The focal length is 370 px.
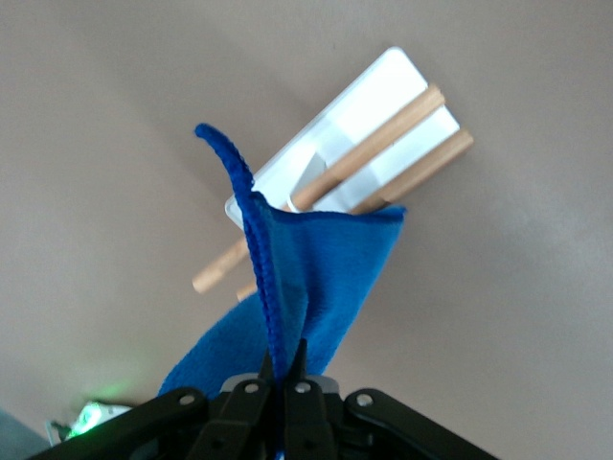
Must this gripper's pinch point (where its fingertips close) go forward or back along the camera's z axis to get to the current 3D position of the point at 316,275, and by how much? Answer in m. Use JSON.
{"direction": "forward", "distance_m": 0.025}

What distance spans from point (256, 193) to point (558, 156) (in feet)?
1.12

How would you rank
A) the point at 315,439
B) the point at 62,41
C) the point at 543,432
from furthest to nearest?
1. the point at 543,432
2. the point at 62,41
3. the point at 315,439

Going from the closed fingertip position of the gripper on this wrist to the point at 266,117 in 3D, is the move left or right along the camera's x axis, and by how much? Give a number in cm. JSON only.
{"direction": "left", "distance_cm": 3.3}

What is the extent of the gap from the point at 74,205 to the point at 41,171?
0.169 ft

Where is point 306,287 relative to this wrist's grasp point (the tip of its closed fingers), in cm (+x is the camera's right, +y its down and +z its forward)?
(0.9, -3.6, 2.0)

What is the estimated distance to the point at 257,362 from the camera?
0.15 m

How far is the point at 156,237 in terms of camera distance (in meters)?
0.45

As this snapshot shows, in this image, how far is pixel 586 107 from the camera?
12.92 inches

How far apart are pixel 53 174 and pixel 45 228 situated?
0.08 meters

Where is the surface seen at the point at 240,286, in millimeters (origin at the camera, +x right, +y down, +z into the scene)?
(-86, 65, 466)

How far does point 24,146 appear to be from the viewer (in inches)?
16.69

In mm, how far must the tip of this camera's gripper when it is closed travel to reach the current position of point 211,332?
39

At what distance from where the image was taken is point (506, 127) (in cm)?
34.5

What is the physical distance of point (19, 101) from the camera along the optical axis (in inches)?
15.80

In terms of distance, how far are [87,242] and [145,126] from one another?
182mm

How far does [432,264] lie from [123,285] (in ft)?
1.30

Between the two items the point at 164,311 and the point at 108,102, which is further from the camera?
the point at 164,311

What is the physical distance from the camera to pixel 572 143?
13.46 inches

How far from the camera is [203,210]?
0.43 meters

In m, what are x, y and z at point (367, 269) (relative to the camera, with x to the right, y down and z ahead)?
(0.033, 0.020, 0.210)

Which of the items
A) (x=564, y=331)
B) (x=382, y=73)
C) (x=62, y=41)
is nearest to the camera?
(x=382, y=73)

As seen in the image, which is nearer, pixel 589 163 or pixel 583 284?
pixel 589 163

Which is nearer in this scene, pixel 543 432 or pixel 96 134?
pixel 96 134

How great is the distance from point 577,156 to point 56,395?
0.80 metres

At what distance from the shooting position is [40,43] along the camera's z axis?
37.2cm

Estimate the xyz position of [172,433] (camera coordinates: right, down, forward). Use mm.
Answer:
(-38, 55, 102)
